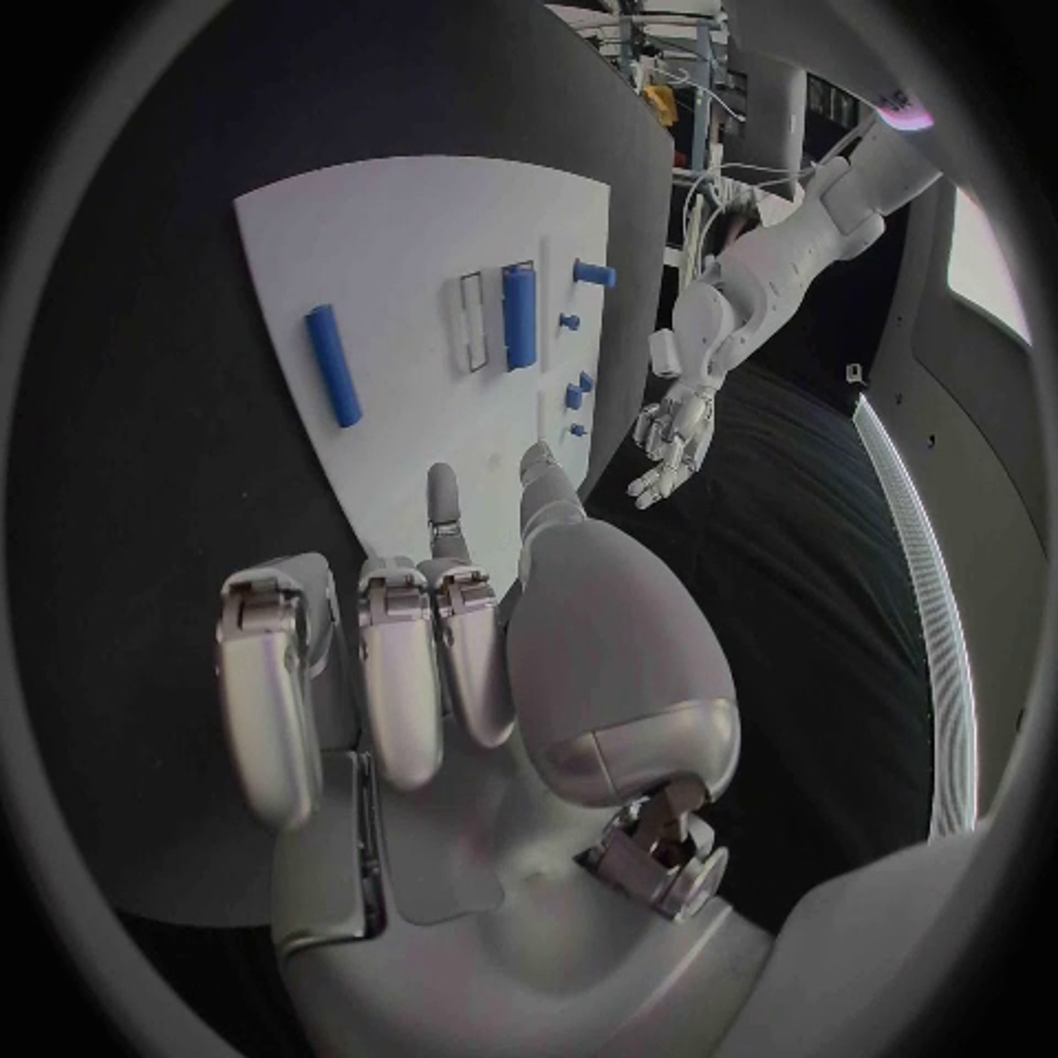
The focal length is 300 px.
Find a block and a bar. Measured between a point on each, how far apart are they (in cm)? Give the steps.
Block: at (521, 316), depth ≈ 19.6 cm
Bar: at (333, 364), depth ≈ 11.6 cm
Gap across the image ≈ 10.8 cm
Depth gap = 19.6 - 11.6 = 8.0 cm
Distance = √(gap across the image² + depth gap²) = √(10.8² + 8.0²) = 13.4 cm
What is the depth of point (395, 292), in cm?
14.1
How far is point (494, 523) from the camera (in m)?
0.323
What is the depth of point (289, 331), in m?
0.102
